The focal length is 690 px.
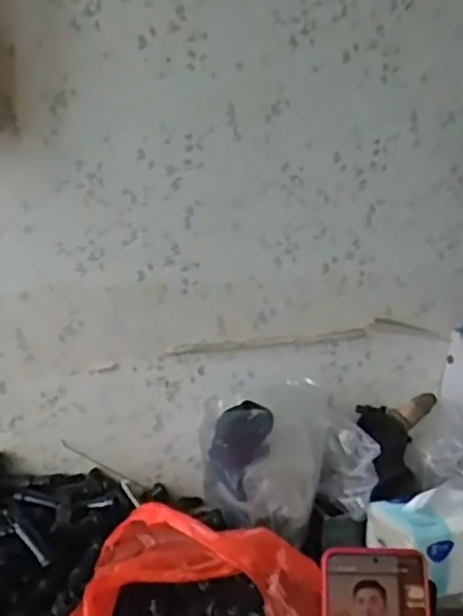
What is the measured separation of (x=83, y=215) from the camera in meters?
0.701

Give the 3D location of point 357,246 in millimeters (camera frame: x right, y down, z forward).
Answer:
(148, -71, 829)

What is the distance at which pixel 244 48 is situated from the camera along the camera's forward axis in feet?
2.363

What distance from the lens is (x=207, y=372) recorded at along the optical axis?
80.2 centimetres

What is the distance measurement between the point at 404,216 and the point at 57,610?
1.895 feet

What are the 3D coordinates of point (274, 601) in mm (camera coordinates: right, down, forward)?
(35, 236, 537)

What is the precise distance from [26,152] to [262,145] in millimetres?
244

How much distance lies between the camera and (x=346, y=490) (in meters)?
0.759

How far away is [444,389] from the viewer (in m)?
0.903

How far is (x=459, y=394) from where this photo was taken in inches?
34.70

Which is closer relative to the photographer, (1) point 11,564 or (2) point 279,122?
(1) point 11,564

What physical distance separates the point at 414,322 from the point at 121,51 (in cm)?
47.7

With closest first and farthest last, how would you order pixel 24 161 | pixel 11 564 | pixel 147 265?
pixel 11 564 → pixel 24 161 → pixel 147 265

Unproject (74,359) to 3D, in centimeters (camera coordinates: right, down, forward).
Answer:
(-17.0, 5.6, 74.1)

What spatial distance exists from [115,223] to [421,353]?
0.435m

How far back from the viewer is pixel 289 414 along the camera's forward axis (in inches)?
28.26

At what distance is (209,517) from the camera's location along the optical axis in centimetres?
71.8

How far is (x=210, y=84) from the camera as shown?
718mm

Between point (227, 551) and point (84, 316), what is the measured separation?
0.308m

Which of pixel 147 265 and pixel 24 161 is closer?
pixel 24 161

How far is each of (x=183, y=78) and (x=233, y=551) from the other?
1.495 ft

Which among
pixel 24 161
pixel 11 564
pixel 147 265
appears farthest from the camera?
pixel 147 265
